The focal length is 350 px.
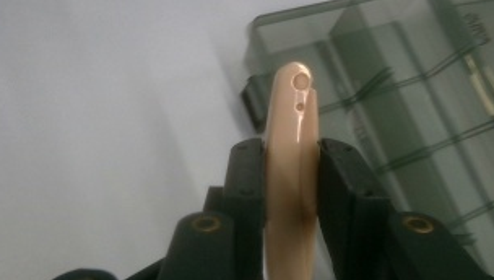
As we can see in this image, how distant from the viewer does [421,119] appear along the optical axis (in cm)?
23.2

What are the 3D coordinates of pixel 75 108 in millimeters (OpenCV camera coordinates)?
(-94, -17, 196)

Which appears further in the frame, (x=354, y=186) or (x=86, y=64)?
(x=86, y=64)

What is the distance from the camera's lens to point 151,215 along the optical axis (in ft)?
0.616

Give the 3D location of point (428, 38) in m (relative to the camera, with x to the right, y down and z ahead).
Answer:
(0.125, -0.070, 0.239)

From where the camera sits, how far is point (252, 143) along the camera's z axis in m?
0.093

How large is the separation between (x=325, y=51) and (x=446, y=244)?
0.191m

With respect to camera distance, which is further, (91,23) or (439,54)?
(439,54)

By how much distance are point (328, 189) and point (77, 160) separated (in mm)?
152

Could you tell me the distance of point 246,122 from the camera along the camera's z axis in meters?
0.212

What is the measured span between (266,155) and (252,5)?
17.4cm

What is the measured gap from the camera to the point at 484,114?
0.216m

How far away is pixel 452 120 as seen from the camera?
0.771 ft

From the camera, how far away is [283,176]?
0.086 metres

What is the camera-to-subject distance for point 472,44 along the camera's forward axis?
211 mm

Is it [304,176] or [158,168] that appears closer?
[304,176]

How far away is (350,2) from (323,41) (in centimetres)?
3.6
